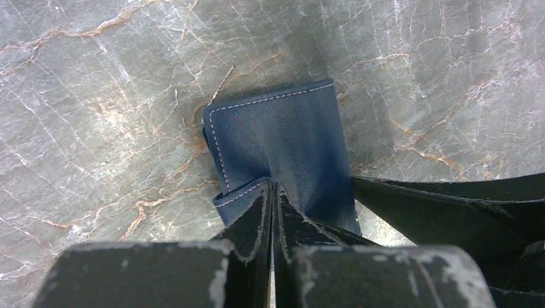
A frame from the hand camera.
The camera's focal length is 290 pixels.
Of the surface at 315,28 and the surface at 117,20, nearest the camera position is the surface at 117,20.
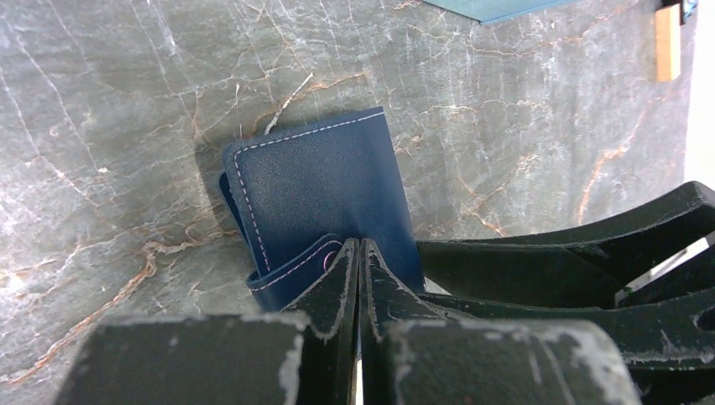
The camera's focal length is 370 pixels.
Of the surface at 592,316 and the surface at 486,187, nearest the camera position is the surface at 592,316.
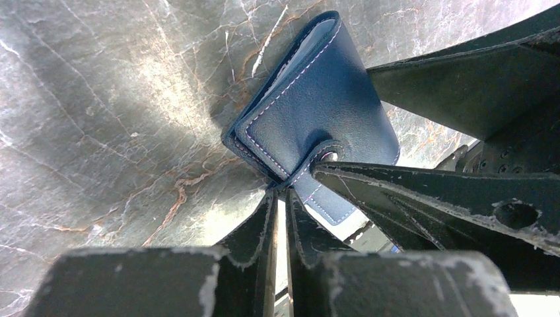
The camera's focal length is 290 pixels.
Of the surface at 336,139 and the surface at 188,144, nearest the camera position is the surface at 188,144.
